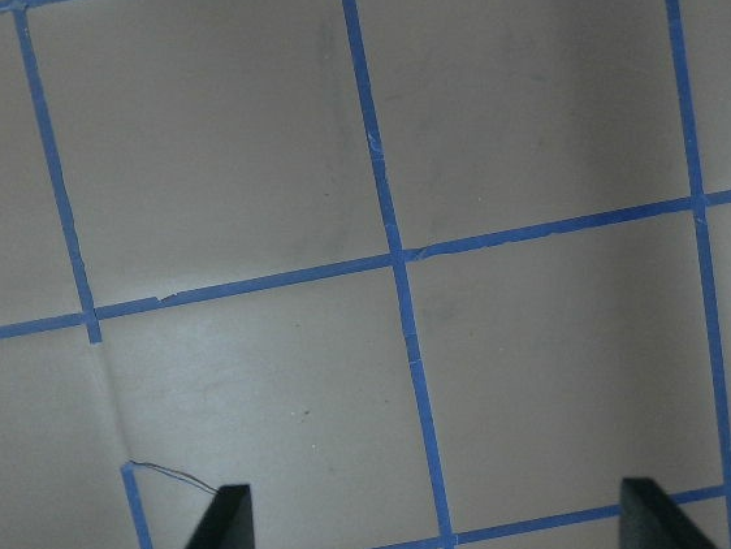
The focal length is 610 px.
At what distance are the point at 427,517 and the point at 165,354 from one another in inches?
9.87

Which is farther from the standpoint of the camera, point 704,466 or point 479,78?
point 704,466

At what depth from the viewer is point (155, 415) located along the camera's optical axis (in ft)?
1.619

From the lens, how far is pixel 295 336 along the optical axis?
19.01 inches

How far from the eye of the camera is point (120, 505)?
0.503m

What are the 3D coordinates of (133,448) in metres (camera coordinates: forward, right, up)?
(0.497, -0.188, -0.141)

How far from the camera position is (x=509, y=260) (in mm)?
471

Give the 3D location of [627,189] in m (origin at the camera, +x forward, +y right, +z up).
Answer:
(0.462, 0.203, 0.066)

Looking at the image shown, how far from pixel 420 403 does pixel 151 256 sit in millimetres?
242

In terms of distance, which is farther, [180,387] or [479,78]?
[180,387]

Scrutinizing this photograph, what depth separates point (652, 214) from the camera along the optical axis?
1.522 ft

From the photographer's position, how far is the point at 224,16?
455 mm

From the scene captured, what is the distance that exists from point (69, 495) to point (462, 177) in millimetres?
409

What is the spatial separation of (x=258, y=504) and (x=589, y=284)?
1.058 ft

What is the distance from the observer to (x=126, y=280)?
18.92 inches

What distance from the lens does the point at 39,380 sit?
492mm

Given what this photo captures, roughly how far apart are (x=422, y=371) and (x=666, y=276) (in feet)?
0.680

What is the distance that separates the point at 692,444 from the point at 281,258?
36.7 centimetres

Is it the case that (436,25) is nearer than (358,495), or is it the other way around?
(436,25)

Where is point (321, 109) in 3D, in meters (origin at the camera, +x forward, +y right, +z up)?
(0.461, -0.033, 0.125)

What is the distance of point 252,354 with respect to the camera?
485mm
